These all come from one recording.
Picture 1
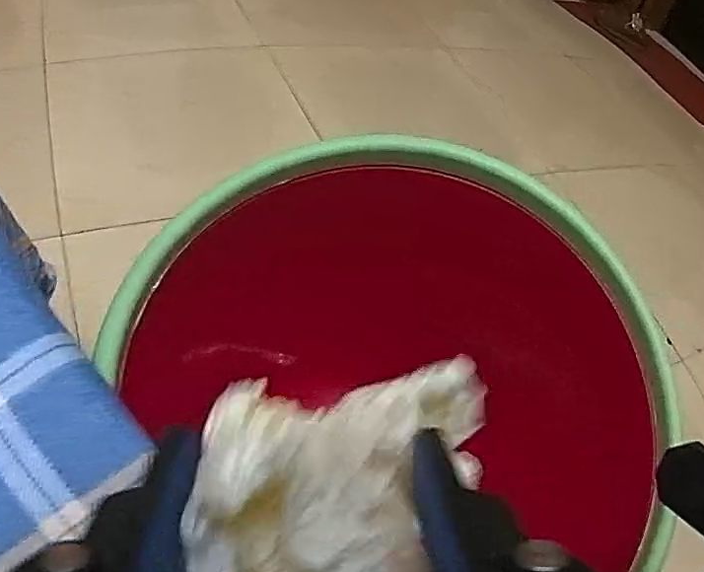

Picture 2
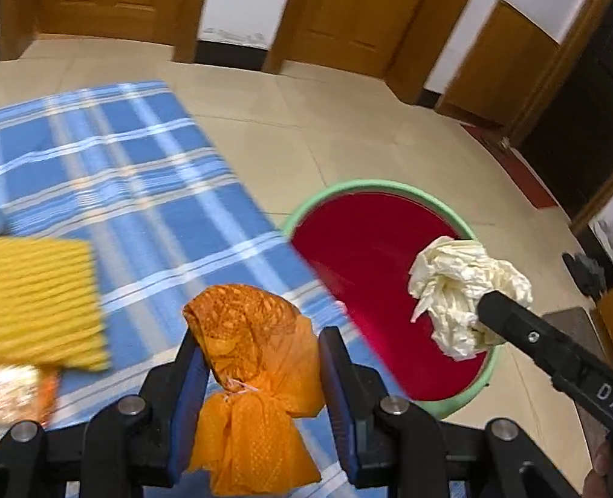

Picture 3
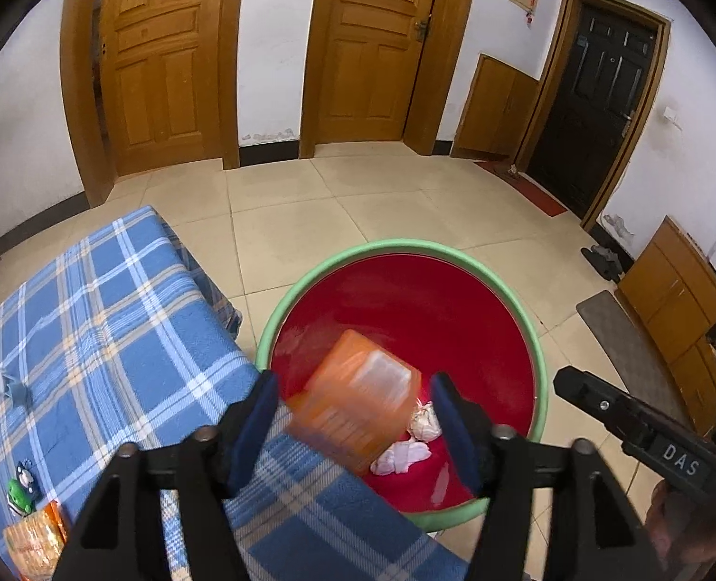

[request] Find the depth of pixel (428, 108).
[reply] 67.8 in
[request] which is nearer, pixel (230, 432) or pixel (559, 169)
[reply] pixel (230, 432)
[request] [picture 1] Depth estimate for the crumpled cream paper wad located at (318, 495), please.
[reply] 4.7 in
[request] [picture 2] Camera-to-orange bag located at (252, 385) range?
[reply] 4.1 in
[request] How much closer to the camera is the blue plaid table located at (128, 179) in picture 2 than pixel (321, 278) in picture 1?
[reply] 3.2 in
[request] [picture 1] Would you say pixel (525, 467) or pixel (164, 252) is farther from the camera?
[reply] pixel (525, 467)
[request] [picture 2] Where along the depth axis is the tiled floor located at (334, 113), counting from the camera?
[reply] 65.4 in
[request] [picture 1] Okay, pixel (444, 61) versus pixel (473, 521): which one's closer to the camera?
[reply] pixel (473, 521)
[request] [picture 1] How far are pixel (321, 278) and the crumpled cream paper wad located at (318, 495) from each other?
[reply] 8.8 in
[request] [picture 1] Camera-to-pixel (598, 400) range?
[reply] 11.2 in
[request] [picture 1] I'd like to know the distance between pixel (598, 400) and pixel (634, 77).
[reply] 76.1 in
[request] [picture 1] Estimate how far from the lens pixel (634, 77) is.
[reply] 72.4 in
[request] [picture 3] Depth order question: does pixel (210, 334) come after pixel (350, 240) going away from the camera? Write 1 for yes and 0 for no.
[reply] 0
